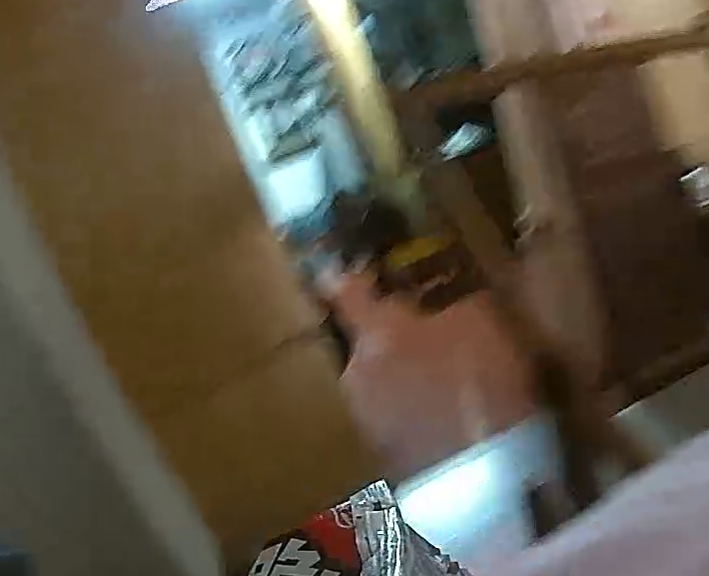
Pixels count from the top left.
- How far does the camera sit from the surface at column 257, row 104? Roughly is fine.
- 392 centimetres.
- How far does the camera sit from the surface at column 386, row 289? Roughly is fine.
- 351 centimetres.
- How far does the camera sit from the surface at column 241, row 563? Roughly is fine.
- 160 centimetres.
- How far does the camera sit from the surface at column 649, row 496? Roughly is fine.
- 25 centimetres.
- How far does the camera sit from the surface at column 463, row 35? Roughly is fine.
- 362 centimetres.
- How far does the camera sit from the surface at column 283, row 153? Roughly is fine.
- 405 centimetres.
